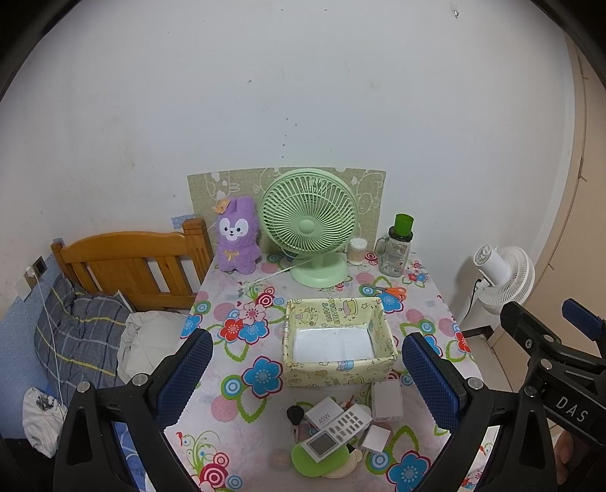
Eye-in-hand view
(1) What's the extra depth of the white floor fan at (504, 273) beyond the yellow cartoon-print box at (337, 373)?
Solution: about 27.4 cm
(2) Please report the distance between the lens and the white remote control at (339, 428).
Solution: about 31.1 cm
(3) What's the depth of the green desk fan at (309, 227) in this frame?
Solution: about 48.4 cm
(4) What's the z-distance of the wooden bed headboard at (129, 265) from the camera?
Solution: about 74.0 cm
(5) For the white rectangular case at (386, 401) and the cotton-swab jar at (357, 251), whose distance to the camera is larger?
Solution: the cotton-swab jar
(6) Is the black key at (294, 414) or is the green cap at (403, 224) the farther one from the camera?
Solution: the green cap
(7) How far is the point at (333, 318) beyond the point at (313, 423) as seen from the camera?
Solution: about 16.4 cm
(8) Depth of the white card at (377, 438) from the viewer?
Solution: about 30.1 cm
